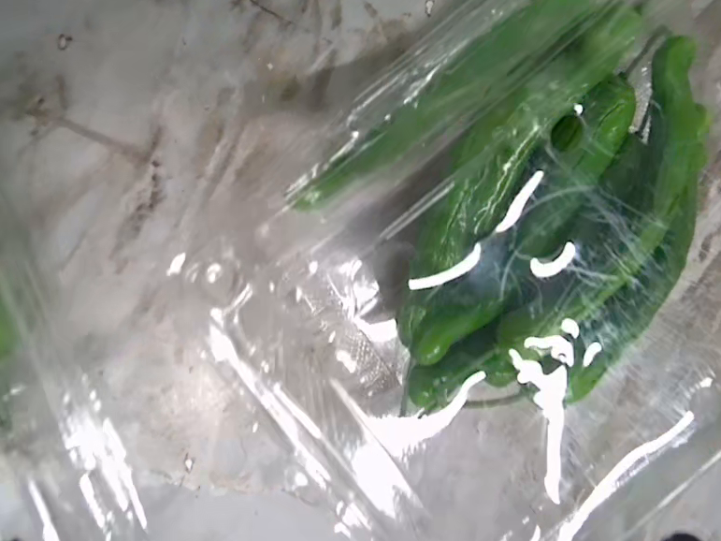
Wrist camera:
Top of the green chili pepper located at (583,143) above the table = 0.018 m
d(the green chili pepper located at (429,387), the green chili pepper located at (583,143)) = 0.087 m
